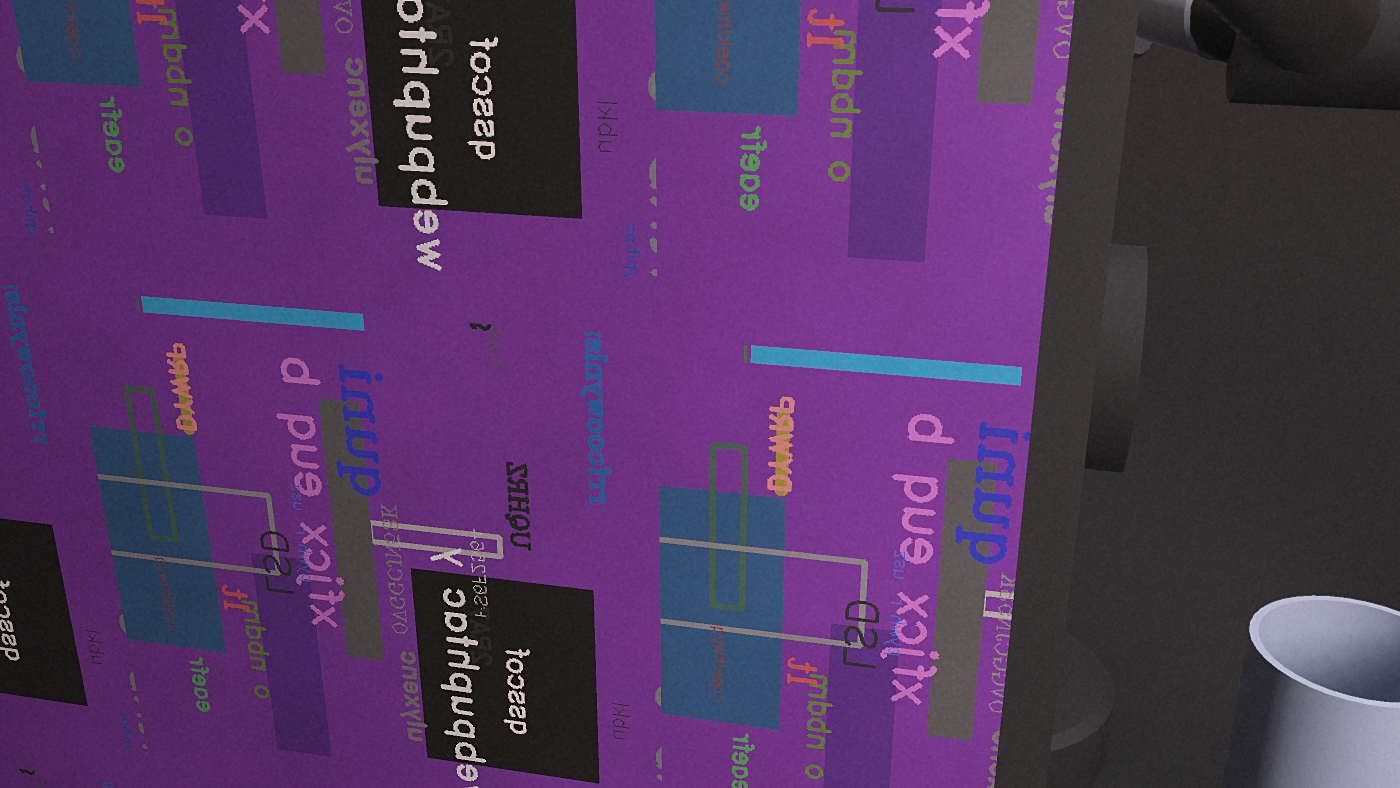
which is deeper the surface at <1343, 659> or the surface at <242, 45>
The surface at <1343, 659>.
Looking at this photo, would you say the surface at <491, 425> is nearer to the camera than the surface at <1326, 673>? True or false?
True.
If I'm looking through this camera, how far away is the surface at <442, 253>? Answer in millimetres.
Approx. 232 mm.
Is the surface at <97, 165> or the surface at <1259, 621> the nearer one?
The surface at <97, 165>.
